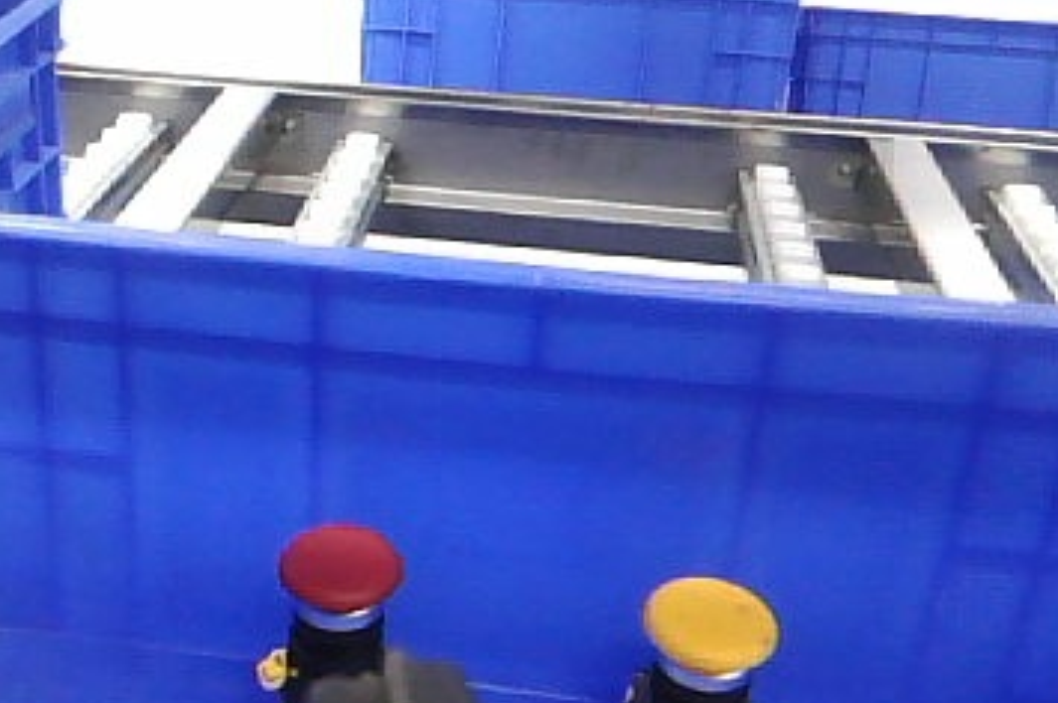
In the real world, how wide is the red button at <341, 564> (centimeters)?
About 3.7 cm.
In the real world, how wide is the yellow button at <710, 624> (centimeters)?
About 3.7 cm.
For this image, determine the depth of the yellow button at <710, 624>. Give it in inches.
About 16.4 in.
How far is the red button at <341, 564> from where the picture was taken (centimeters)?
About 43.5 cm.
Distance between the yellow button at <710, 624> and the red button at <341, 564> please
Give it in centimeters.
About 10.8 cm.
